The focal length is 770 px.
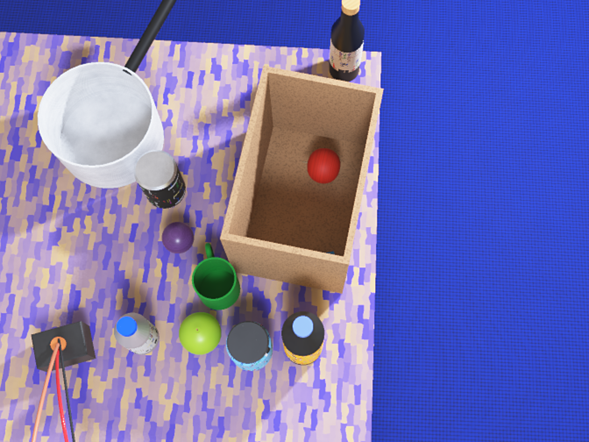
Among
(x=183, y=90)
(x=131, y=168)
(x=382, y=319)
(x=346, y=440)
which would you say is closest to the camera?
(x=346, y=440)

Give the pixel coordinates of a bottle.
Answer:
[302, 338]

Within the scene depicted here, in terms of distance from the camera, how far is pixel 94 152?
1.45m

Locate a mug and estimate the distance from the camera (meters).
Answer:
(216, 281), 1.372 meters

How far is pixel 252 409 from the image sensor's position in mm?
1310

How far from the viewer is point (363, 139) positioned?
4.669 ft

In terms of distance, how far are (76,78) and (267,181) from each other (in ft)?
1.28

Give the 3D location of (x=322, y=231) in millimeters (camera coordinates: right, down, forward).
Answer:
(52, 20, 1397)

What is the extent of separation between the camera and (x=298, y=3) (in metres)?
2.31

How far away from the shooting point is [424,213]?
83.10 inches

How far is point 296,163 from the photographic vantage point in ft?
4.71

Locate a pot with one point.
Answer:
[103,116]

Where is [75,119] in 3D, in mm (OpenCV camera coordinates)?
(-413, -191, 1468)

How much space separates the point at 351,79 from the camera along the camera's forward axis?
1.48 meters

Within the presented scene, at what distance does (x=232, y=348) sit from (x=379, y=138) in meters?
1.09

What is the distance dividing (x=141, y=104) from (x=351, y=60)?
1.344ft

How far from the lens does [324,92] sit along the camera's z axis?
1277 mm

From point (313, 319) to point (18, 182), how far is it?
2.079 feet

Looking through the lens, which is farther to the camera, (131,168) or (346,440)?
(131,168)

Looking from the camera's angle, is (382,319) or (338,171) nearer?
(338,171)
